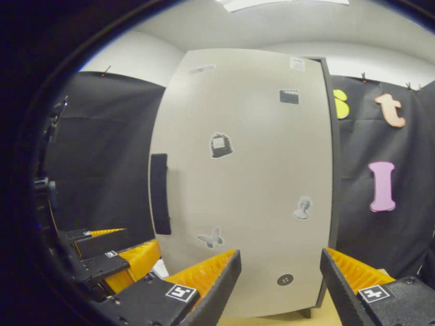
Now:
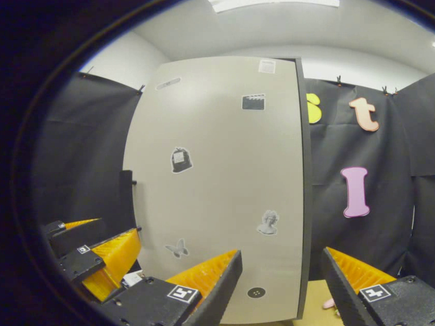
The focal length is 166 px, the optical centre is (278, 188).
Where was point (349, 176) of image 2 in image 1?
[376, 171]
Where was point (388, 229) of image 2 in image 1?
[412, 226]
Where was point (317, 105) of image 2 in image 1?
[344, 101]
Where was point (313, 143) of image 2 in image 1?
[342, 137]
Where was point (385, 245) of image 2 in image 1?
[408, 242]
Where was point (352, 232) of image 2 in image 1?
[378, 226]
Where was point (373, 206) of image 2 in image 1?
[399, 201]
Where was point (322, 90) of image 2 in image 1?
[348, 86]
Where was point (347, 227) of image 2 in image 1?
[373, 221]
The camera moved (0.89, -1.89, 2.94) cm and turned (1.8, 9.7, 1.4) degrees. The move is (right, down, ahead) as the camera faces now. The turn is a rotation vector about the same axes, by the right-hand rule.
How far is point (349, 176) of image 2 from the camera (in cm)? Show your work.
In image 1: (376, 171)
Lens distortion: too large to triangulate
Depth ~ 83.3 cm
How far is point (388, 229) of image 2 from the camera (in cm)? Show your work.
In image 1: (412, 226)
Lens distortion: too large to triangulate
Depth ~ 81.2 cm
